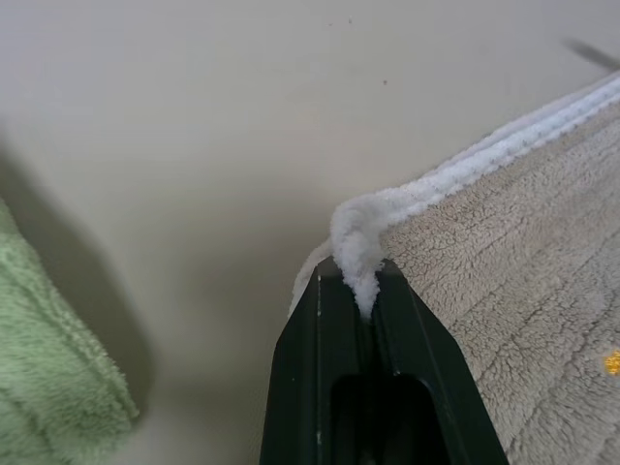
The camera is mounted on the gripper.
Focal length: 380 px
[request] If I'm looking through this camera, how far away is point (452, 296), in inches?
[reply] 3.8 inches, roughly.
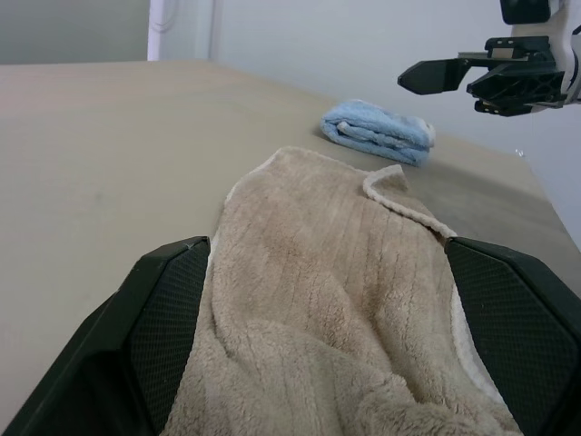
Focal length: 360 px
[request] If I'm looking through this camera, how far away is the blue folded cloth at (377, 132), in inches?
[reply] 18.3 inches, roughly.
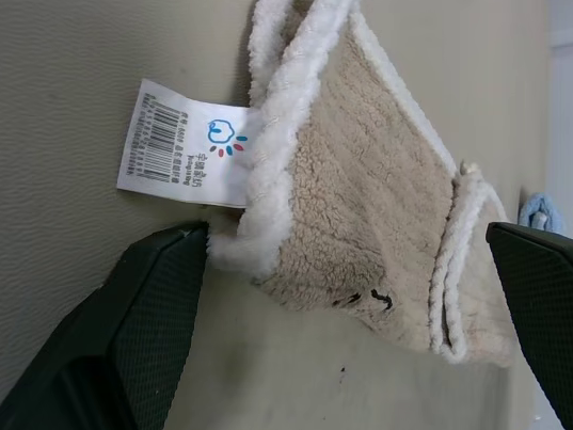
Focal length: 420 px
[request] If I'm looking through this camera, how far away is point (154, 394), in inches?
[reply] 2.8 inches, roughly.
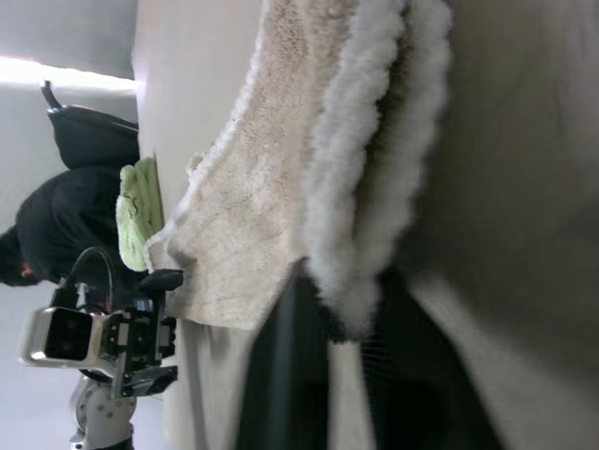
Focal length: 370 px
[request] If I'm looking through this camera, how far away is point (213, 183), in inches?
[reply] 8.4 inches, roughly.
